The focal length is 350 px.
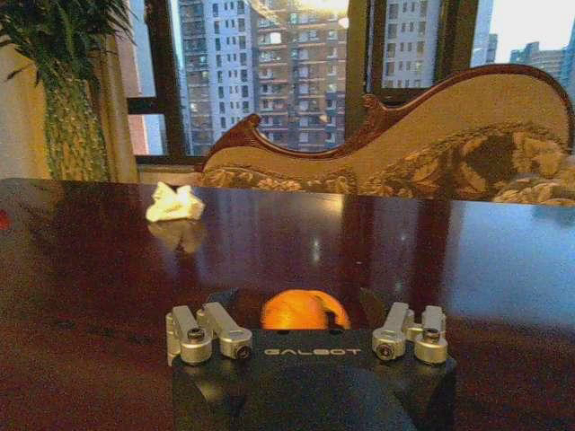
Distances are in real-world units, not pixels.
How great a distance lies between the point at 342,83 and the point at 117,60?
4.922 feet

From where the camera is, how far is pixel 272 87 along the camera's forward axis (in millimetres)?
2370

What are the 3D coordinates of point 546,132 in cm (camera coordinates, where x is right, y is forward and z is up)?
(85.6, 115.2, 27.7)

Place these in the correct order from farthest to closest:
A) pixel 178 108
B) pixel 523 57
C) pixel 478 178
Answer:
pixel 178 108
pixel 523 57
pixel 478 178

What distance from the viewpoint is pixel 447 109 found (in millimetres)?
1407

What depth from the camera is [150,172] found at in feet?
9.076

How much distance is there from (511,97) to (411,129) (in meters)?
0.372

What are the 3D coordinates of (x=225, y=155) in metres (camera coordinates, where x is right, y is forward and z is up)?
(-0.293, 1.737, 0.302)

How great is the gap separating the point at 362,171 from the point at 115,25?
66.37 inches

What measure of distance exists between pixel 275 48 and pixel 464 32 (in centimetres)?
111.8

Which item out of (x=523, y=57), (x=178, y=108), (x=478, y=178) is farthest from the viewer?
(x=178, y=108)

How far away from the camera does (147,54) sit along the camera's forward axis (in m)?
2.502

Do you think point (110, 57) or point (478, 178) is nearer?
point (478, 178)

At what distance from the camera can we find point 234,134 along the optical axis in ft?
5.672

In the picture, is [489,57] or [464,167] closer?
[464,167]

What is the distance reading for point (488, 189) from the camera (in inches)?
47.28

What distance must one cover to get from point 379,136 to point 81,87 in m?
1.507

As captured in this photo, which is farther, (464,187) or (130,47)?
(130,47)

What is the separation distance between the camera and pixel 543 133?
115.2 cm

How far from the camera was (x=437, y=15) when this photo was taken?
77.14 inches

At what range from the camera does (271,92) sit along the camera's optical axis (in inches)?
93.79

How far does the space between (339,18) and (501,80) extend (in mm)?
1167

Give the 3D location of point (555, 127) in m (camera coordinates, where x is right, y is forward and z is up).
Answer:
(1.003, 1.307, 0.331)
